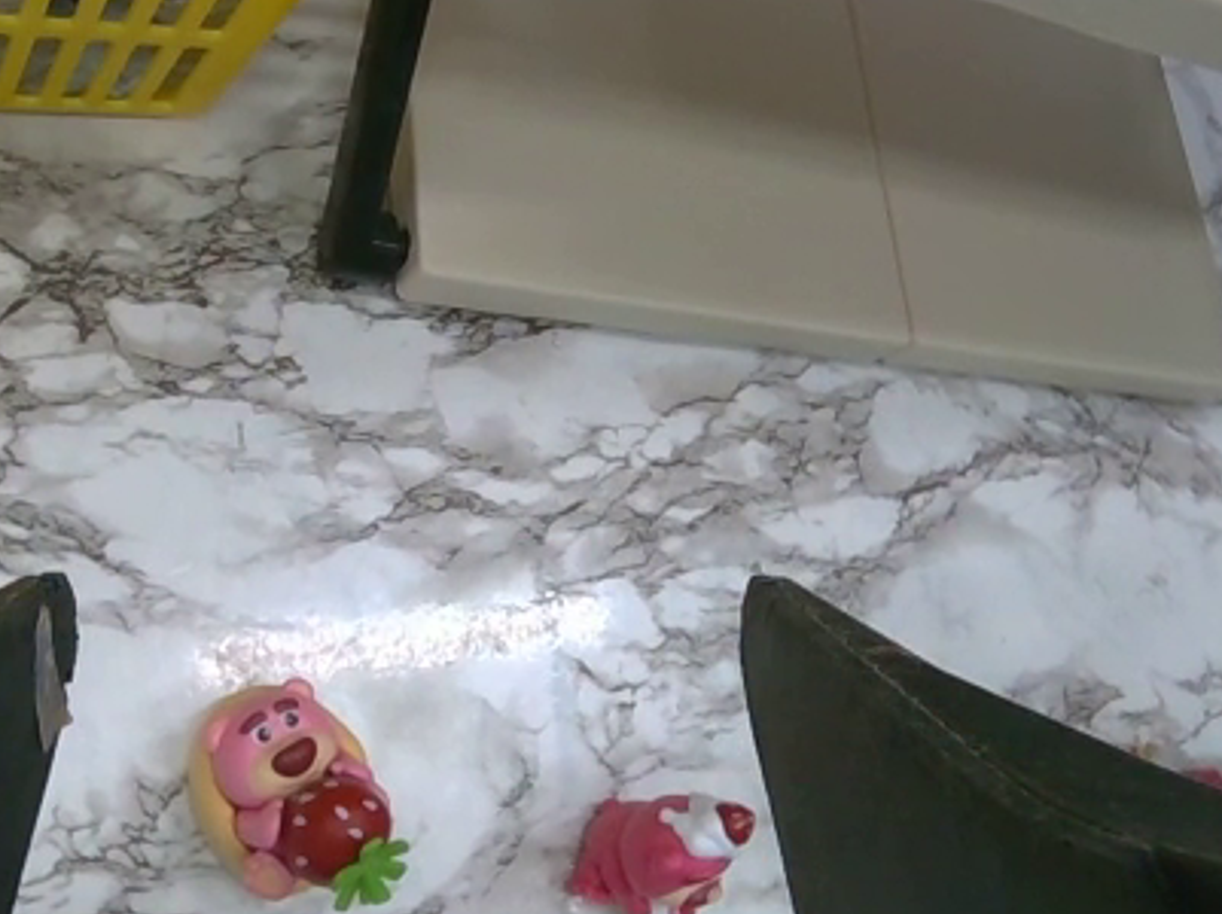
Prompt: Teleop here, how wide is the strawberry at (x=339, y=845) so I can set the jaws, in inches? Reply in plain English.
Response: To fit around the strawberry at (x=339, y=845), the fingers should spread 1.5 in.

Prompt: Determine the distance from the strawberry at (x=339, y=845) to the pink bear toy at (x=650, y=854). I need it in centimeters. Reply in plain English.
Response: The real-world distance between the strawberry at (x=339, y=845) and the pink bear toy at (x=650, y=854) is approximately 10.4 cm.

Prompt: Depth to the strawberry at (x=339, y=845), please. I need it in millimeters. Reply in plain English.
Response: Measured from the camera, the strawberry at (x=339, y=845) is 323 mm away.

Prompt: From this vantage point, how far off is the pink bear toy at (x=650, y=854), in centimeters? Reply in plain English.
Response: The pink bear toy at (x=650, y=854) is at a depth of 36.9 cm.

